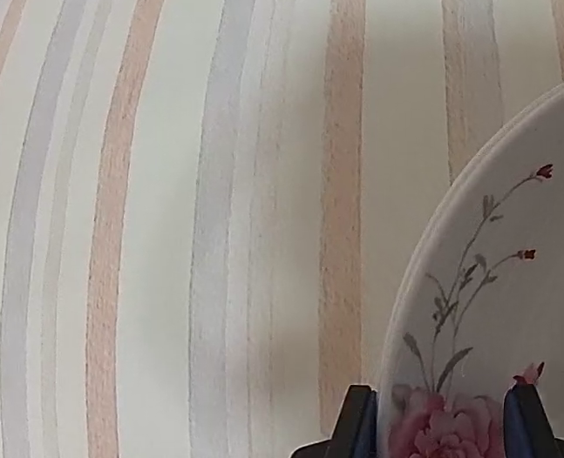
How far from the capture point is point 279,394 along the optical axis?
0.152 m

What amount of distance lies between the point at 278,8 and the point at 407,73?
0.057 metres

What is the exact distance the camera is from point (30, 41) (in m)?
0.218

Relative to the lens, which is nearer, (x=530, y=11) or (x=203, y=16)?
(x=530, y=11)

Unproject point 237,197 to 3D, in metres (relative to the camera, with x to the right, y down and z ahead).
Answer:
(-0.014, -0.010, 0.170)

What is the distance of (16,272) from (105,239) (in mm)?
45

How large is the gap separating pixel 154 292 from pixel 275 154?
5.9cm

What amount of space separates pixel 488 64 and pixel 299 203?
0.077 m

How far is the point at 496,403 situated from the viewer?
11.1cm

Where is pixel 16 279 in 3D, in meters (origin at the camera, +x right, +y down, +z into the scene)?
(-0.105, 0.017, 0.188)

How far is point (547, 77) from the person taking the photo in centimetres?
15.4

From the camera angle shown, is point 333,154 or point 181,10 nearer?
point 333,154

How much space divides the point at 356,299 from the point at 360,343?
0.013 meters

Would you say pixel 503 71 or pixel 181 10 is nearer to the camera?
pixel 503 71

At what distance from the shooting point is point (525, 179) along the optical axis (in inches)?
4.29

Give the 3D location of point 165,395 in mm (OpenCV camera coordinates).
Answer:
(-39, 51, 161)

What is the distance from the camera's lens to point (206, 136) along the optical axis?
0.587 ft

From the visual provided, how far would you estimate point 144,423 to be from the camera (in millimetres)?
161

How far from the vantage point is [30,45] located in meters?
0.217

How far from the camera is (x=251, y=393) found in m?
0.154

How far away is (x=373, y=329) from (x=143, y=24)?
14.8 centimetres
